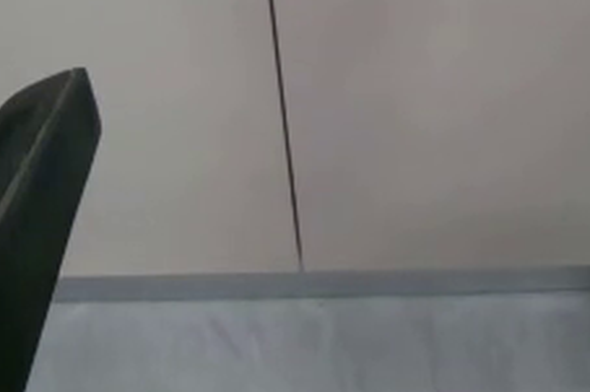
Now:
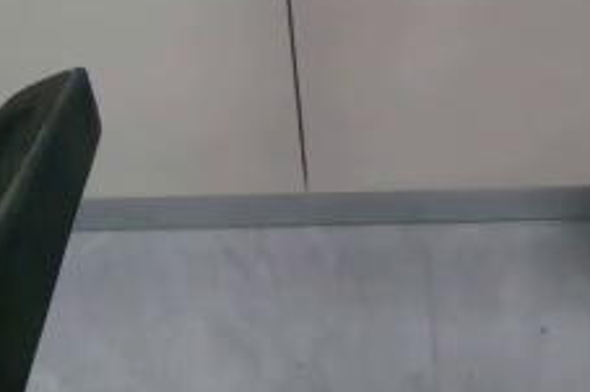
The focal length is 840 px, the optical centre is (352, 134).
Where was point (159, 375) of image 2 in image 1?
out of view
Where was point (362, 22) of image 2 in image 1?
[363, 98]
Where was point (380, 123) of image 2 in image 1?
[383, 201]
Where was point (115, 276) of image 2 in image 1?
[95, 355]
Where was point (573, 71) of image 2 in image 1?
out of view
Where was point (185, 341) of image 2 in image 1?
out of view
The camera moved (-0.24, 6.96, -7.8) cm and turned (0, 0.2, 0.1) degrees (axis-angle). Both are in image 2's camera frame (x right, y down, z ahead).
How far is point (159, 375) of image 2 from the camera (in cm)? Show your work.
Same point in image 1: out of view, so can't triangulate
Depth by eye ≈ 84.8 cm
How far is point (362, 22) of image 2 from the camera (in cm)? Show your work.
Same point in image 1: (363, 98)
Lens distortion: small
Corrected for the turn = (363, 98) rotated by (0, -0.2, -0.1) degrees = (360, 98)
Disparity in y = 98 - 22 = 76 px
Pixels from centre = 98 - 134 = -36 px
Depth = (focal length · move down - pixels from centre · move ahead) / disparity = (840 · 6.96 - (-36) · (-7.8)) / 76 = (5846.4 - 280.8) / 76 = 5565.6 / 76 = 73.2 cm
